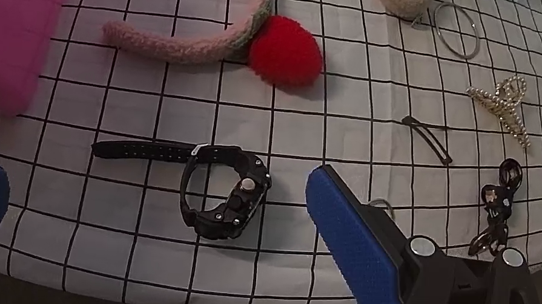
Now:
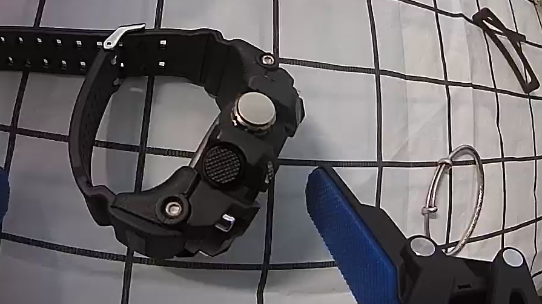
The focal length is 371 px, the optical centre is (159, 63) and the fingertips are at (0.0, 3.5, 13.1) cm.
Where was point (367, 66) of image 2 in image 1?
[318, 156]
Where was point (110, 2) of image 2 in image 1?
[190, 125]
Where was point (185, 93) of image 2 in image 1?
[224, 171]
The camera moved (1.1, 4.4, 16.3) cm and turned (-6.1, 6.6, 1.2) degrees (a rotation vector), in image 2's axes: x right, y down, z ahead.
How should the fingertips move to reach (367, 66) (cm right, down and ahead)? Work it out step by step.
Same point in image 1: (318, 156)
Lens distortion: large, but it mostly cancels out here
Without the rotation = (318, 156) rotated by (6.1, -6.6, -1.2) degrees = (268, 109)
Shift in x = 268 - 367 = -99 px
Pixels from centre = 268 - 159 = 109 px
Depth = (focal length * move right - pixels from centre * move ahead) / shift = (371 * 1.1 - 109 * 16.3) / (-99) = (408.1 - 1776.7) / (-99) = -1368.6 / (-99) = 13.8 cm
Right of the camera: about 8.7 cm
Down from the camera: about 0.1 cm
Offset = (right, down, depth) - fingertips = (8.7, 0.1, 13.8) - (0.0, 3.5, 13.1) = (8.7, -3.4, 0.7) cm
If I closed now, would that point be between the fingertips? no
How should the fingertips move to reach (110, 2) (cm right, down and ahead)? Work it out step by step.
Same point in image 1: (190, 125)
Lens distortion: small
Without the rotation = (190, 125) rotated by (6.1, -6.6, -1.2) degrees = (148, 85)
Shift in y = 85 - 2 = 83 px
Pixels from centre = 85 - 63 = 22 px
Depth = (focal length * move down - pixels from centre * move ahead) / shift = (371 * 4.4 - 22 * 16.3) / 83 = (1632.4 - 358.6) / 83 = 1273.8 / 83 = 15.3 cm
Right of the camera = (x - centre x) * depth / focal length = (110 - 159) * 15.3 / 371 = -2.0 cm
Down from the camera = (y - centre y) * depth / focal length = (2 - 63) * 15.3 / 371 = -2.5 cm
Offset = (right, down, depth) - fingertips = (-2.0, -2.5, 15.3) - (0.0, 3.5, 13.1) = (-2.0, -6.0, 2.2) cm
If I closed now, would that point be between the fingertips? no
